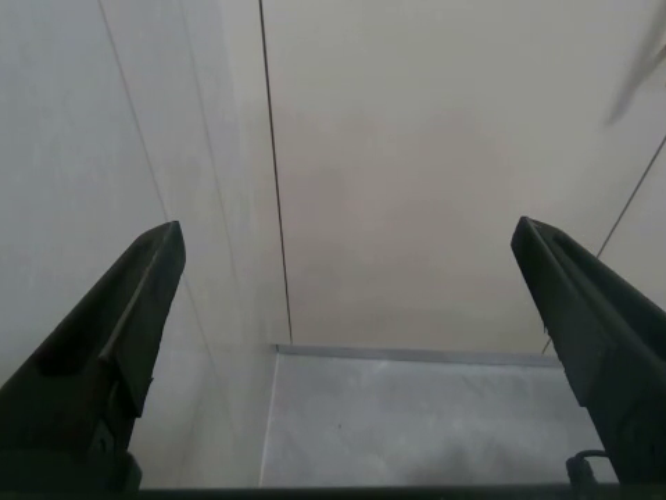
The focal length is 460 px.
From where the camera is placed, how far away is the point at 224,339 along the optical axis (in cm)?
46.2

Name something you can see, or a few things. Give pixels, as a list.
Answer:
- closed door panel [432,209]

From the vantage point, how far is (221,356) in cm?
45.5

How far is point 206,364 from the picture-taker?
1.321ft

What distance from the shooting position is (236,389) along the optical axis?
20.25 inches

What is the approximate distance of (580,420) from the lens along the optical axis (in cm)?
75.8
